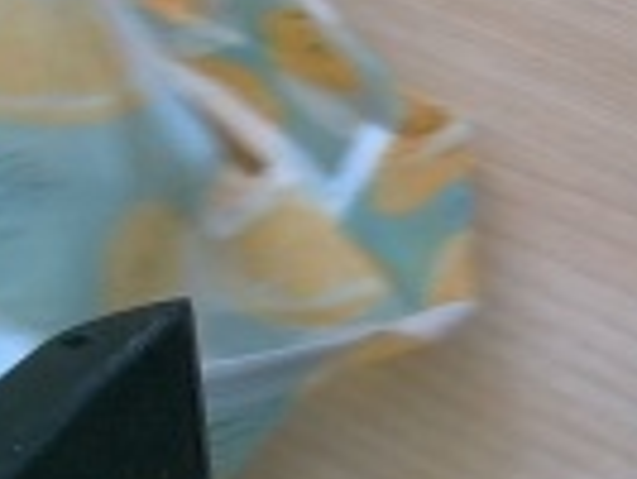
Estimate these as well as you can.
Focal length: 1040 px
Let me know the depth of the point at column 198, row 59. Round it.
Answer:
24 centimetres.
What depth does the camera see the point at column 289, row 366 at? Round it.
Answer:
19 centimetres.
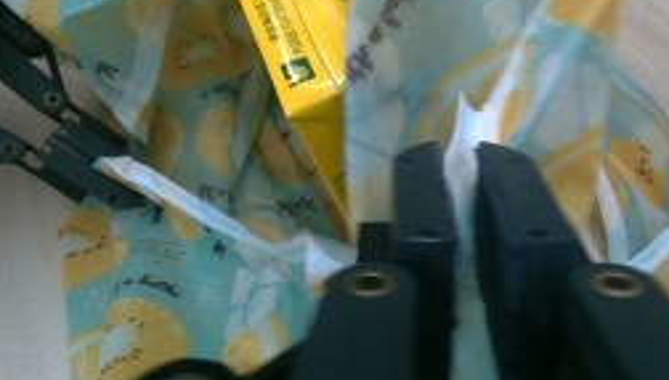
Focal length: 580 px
Let me know the depth of the point at column 226, row 354. Round it.
Answer:
21 centimetres.
What depth does the camera see the point at column 667, row 333 at? Round it.
Answer:
6 centimetres.
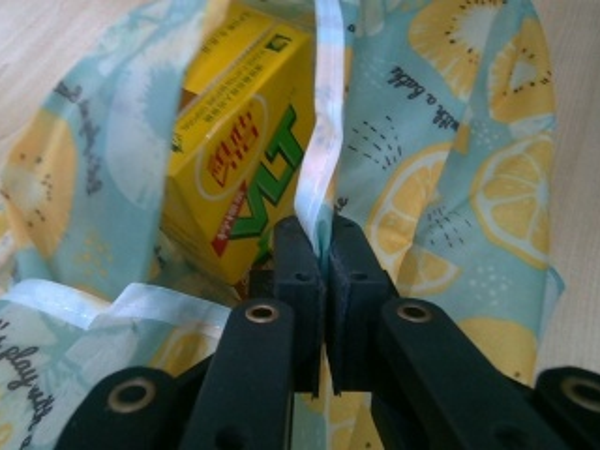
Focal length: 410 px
Let me know the depth of the point at column 214, row 38. Round it.
Answer:
12 centimetres.
What depth does the camera see the point at column 254, row 135 at? Round it.
Answer:
13 centimetres.
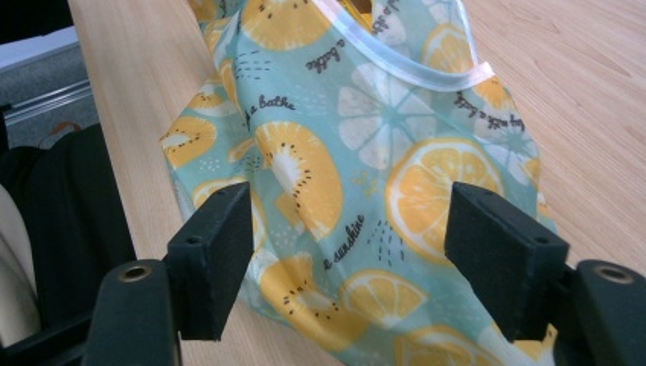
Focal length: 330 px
Let me know the depth of the point at column 518, row 240. Round it.
Answer:
7 centimetres.
What depth does the camera see the point at column 471, row 16 at? Round it.
Answer:
33 centimetres.
